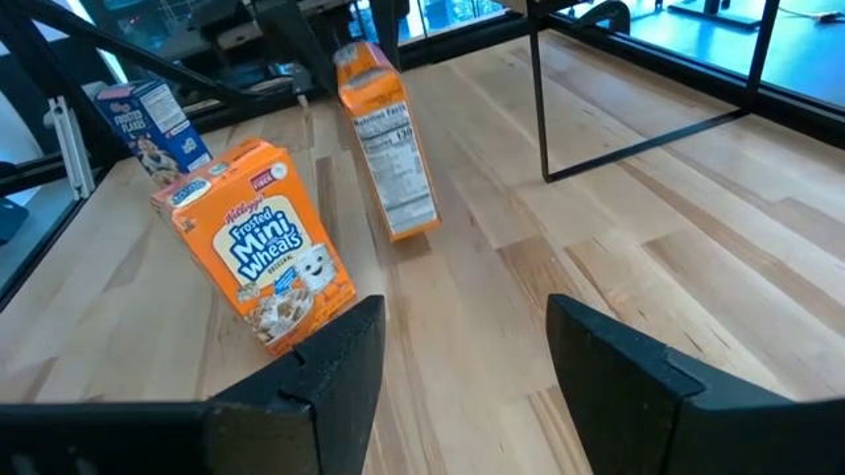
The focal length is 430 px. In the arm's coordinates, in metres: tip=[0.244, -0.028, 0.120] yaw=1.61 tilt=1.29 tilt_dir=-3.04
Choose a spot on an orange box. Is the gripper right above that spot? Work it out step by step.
Orange box: at (242, 215)
Where the gripper would land: below the image
Offset right in the image ≈ -0.127 m
Offset up in the image ≈ 0.125 m
Image right, in the arm's axes = (cos(yaw), sin(yaw)) = (cos(1.61), sin(1.61)) = (-0.039, 0.999)
Image up, in the arm's axes = (-sin(yaw), cos(yaw)) = (-0.999, -0.039)
Move = offset right × image right + offset up × image up = -0.127 × (-0.039, 0.999) + 0.125 × (-0.999, -0.039) = (-0.120, -0.132) m
Goal = tip + move = (0.244, -0.028) + (-0.120, -0.132) = (0.124, -0.160) m
Length of the move = √((-0.120)² + (-0.132)²) = 0.178 m
Lined up (within 0.02 m)? 0.178 ≥ 0.02, so no
